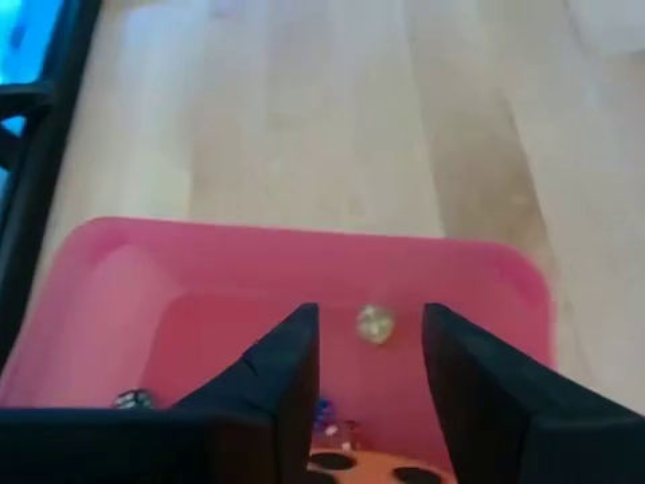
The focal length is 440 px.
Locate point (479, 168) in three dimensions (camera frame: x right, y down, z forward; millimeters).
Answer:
(86, -40, 239)

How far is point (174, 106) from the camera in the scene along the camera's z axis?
306 millimetres

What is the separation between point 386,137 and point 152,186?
0.151 metres

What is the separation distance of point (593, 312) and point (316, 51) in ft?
0.754

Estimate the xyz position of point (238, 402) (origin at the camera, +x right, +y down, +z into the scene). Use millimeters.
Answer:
(-12, 22, 60)

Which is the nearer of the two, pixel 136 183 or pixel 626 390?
pixel 626 390

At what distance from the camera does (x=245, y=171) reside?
0.885 ft

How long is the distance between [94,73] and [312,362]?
34.5 centimetres

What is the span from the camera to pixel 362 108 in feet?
0.882

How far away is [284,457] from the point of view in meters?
0.065

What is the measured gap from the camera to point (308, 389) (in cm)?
8.2

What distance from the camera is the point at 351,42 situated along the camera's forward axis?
294 millimetres

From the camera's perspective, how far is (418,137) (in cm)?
25.3

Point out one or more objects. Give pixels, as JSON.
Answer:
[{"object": "orange die", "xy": [364, 467]}]

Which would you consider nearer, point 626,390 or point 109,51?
point 626,390

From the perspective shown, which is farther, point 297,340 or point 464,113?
point 464,113

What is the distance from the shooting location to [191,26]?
0.337m

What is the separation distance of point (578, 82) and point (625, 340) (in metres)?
0.150
